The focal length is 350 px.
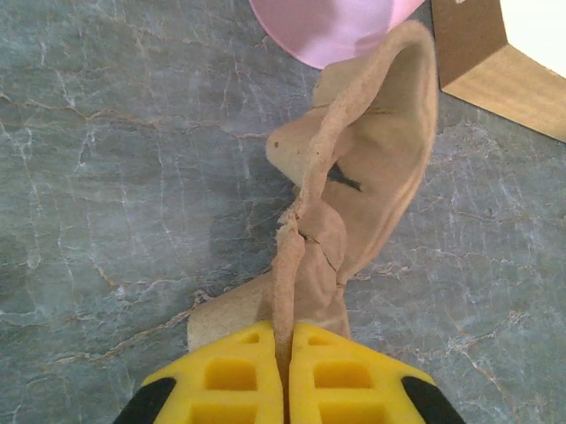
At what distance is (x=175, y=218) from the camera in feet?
0.548

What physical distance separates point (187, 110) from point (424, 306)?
7.26 inches

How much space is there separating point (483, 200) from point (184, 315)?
238 millimetres

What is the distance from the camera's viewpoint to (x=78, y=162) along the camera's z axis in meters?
0.155

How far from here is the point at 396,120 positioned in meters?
0.148

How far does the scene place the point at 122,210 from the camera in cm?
15.8

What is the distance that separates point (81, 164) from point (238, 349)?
126 mm

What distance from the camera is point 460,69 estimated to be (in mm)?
268

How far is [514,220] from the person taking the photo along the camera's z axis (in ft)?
0.924

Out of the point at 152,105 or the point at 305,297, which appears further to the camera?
the point at 152,105

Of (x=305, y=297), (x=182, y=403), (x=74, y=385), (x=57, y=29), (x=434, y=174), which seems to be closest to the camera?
(x=182, y=403)

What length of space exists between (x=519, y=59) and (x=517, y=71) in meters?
0.013

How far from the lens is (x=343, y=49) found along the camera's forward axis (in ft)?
0.709

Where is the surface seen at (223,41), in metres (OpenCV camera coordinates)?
(-0.038, -0.100, 0.206)

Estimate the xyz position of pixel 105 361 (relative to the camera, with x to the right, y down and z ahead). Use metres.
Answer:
(-0.074, 0.063, 0.140)

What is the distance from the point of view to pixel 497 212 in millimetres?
275

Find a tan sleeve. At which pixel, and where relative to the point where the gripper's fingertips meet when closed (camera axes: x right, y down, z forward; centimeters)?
[371, 185], offset (3.9, -4.6, 6.8)

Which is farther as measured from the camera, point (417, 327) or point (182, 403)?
point (417, 327)
